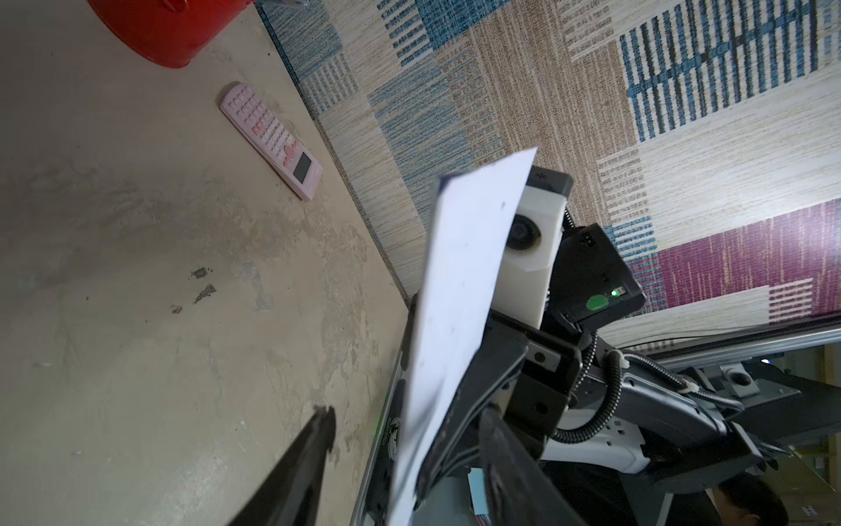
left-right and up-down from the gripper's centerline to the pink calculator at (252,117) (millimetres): 195 left, 65 up
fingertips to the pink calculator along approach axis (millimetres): 345
